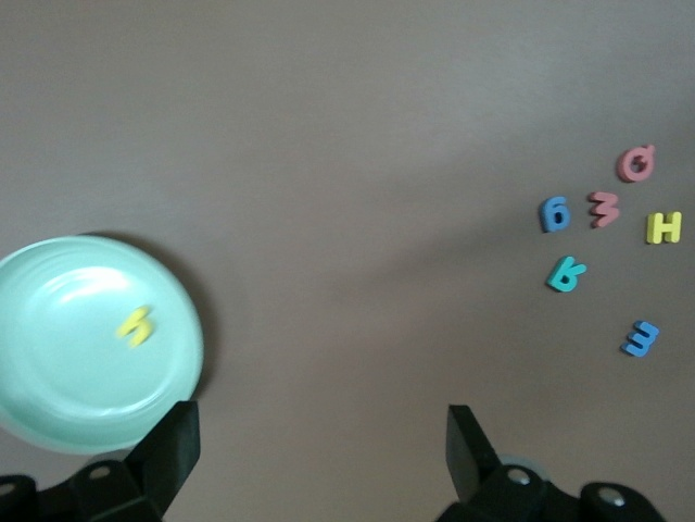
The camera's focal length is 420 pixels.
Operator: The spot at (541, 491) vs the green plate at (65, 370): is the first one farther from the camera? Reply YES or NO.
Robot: NO
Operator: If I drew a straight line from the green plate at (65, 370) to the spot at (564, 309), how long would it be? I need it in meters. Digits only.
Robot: 0.497
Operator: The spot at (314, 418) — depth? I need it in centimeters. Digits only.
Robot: 42.9
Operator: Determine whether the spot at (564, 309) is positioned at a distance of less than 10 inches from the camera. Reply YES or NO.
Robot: NO
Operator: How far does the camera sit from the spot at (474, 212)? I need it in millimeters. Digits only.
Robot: 413
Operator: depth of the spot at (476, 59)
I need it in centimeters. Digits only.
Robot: 39.0
